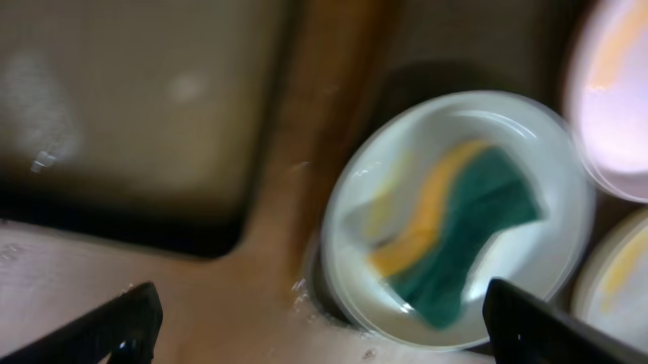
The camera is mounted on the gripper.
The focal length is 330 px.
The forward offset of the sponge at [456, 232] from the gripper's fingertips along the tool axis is 101 millimeters.
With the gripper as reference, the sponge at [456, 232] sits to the right.
